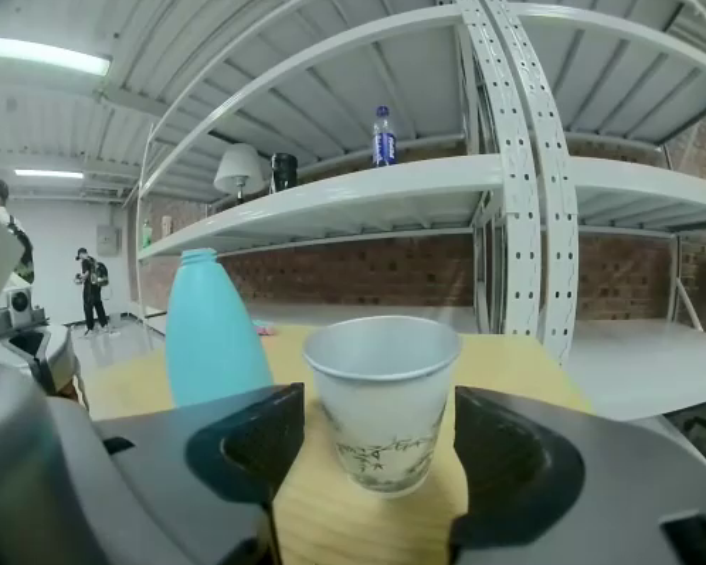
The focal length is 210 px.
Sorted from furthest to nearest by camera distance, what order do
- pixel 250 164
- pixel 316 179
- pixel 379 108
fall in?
pixel 316 179 → pixel 250 164 → pixel 379 108

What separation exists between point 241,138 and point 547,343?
1178mm

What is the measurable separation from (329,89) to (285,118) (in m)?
0.223

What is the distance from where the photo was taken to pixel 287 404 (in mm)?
83

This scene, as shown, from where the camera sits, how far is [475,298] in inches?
30.74

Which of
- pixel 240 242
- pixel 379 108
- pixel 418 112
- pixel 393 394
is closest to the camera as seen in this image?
pixel 393 394

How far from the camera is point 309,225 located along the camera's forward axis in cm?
68.7

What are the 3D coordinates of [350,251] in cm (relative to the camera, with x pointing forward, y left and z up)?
(111.8, 1.3, 16.3)

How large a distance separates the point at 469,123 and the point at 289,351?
0.884 m

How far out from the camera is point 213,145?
2.498 feet

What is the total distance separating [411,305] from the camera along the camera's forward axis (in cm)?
99.1

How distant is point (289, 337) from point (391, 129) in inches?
20.59

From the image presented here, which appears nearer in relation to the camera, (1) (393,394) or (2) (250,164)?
(1) (393,394)

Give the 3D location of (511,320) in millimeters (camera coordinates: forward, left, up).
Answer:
(273, -239, -59)

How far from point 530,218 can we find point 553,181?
0.075 meters

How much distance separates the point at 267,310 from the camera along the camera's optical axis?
45.24 inches

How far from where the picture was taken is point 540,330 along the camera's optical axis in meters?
0.267

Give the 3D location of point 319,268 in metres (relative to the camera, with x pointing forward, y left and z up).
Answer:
(1.224, 0.191, 0.080)

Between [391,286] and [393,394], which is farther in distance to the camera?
[391,286]

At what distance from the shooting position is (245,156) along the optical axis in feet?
2.553

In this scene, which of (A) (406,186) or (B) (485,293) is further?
(B) (485,293)

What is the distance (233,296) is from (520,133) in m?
0.426

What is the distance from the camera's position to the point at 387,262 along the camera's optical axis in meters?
1.029
